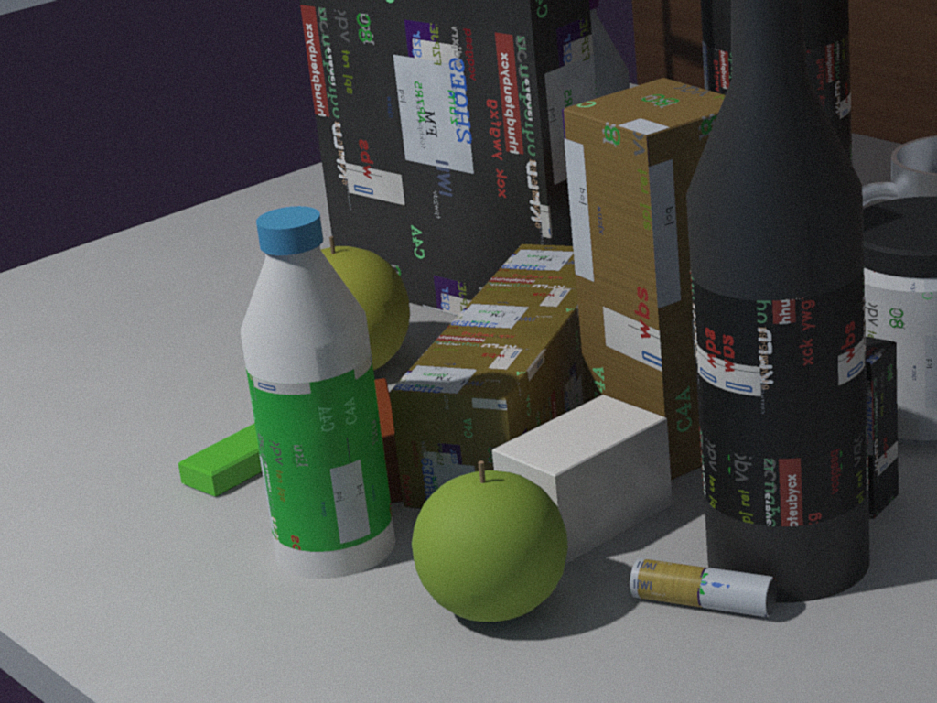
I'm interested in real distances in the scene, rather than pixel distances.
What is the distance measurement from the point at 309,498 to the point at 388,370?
24.5 centimetres

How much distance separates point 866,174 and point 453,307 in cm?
34.9

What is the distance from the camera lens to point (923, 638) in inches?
34.44

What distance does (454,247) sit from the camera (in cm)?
123.5

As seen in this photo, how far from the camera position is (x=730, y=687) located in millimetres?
855

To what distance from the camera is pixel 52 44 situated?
5336 mm

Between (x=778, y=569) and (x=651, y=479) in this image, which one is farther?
(x=651, y=479)

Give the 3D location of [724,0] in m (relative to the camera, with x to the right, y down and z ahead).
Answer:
(0.150, -0.206, 1.172)

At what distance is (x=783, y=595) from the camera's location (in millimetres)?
911

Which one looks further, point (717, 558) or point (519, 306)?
point (519, 306)

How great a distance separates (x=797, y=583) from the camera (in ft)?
2.978

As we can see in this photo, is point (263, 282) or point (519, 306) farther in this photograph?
point (519, 306)

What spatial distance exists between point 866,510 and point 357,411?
24.1 centimetres

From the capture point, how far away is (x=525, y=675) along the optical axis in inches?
34.63

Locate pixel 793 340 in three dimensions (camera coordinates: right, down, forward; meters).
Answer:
(0.140, -0.005, 0.859)

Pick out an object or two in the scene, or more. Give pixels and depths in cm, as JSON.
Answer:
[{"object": "bottle", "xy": [315, 405], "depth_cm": 93.6}, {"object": "block", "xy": [223, 463], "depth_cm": 106.6}]

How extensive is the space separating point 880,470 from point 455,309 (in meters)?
0.365

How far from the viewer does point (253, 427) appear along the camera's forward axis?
1.103 meters
